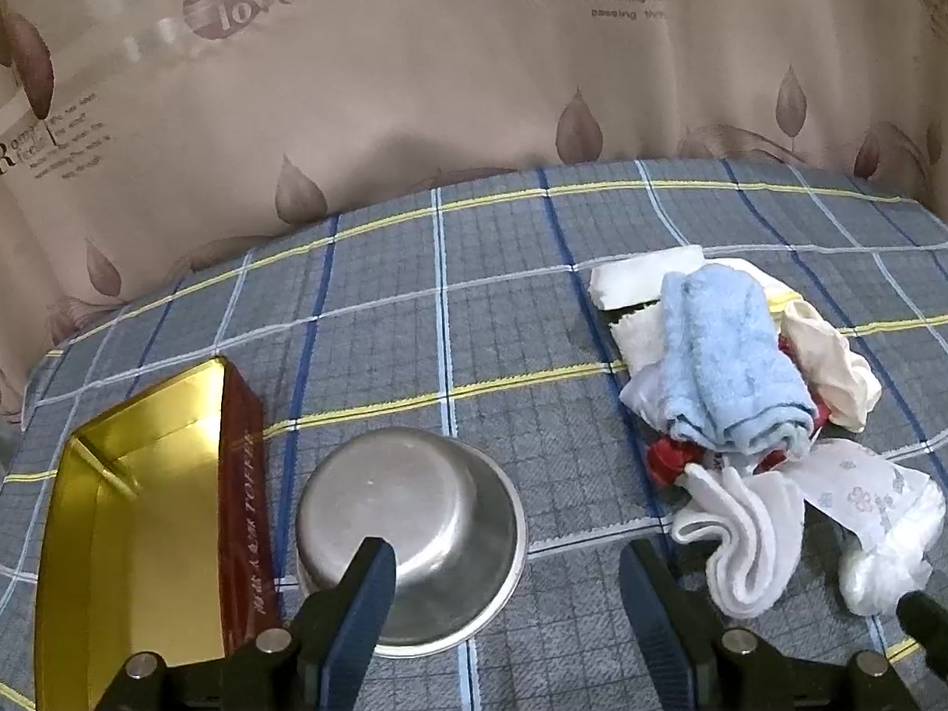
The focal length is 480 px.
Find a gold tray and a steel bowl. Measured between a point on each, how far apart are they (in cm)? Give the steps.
Gold tray: at (156, 553), depth ≈ 25.2 cm
Steel bowl: at (416, 490), depth ≈ 21.5 cm
Offset across the image ≈ 20.5 cm
Depth offset = 25.2 - 21.5 = 3.7 cm
Total distance = √(offset across the image² + depth offset²) = √(20.5² + 3.7²) = 20.8 cm
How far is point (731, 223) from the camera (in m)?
0.386
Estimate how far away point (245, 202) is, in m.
0.394
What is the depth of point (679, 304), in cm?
23.9
